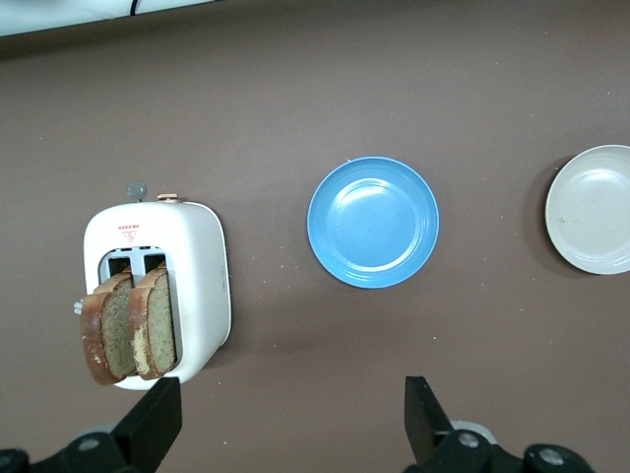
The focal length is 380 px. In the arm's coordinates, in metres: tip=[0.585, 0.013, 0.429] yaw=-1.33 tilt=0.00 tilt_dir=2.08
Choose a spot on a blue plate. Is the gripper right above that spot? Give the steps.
Blue plate: at (372, 222)
Going straight down, the gripper lands at: (313, 255)
Offset right in the picture ≈ 0.093 m
Offset up in the picture ≈ 0.051 m
Picture right, in the arm's axes = (cos(yaw), sin(yaw)) = (cos(-1.33), sin(-1.33)) = (0.238, -0.971)
Picture up, in the arm's axes = (-sin(yaw), cos(yaw)) = (0.971, 0.238)
Move = offset right * picture right + offset up * picture up = 0.093 * (0.238, -0.971) + 0.051 * (0.971, 0.238) = (0.072, -0.078) m
New position = tip + move = (0.585, 0.013) + (0.072, -0.078) = (0.657, -0.065) m
Length of the move = sqrt(0.072^2 + (-0.078)^2) = 0.106 m
Lined up (within 0.02 m)? 0.106 >= 0.02, so no
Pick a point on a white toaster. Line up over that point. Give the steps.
White toaster: at (197, 266)
Going straight down, the gripper lands at: (313, 255)
Offset right in the picture ≈ -0.135 m
Offset up in the picture ≈ 0.008 m, after correcting for the viewing angle (in raw pixels, the point is below the landing spot)
Picture right, in the arm's axes = (cos(yaw), sin(yaw)) = (cos(-1.33), sin(-1.33)) = (0.238, -0.971)
Picture up, in the arm's axes = (-sin(yaw), cos(yaw)) = (0.971, 0.238)
Move = offset right * picture right + offset up * picture up = -0.135 * (0.238, -0.971) + 0.008 * (0.971, 0.238) = (-0.024, 0.133) m
New position = tip + move = (0.585, 0.013) + (-0.024, 0.133) = (0.561, 0.146) m
Length of the move = sqrt((-0.024)^2 + 0.133^2) = 0.135 m
Lined up before the move (within 0.02 m)? 0.135 >= 0.02, so no
